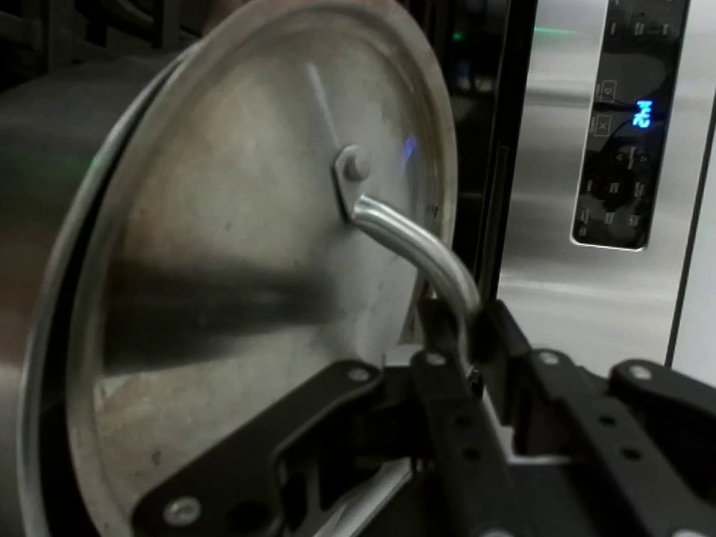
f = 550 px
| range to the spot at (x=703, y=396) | 11 centimetres |
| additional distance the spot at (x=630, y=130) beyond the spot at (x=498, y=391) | 37 centimetres |
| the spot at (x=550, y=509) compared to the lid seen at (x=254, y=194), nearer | the spot at (x=550, y=509) |
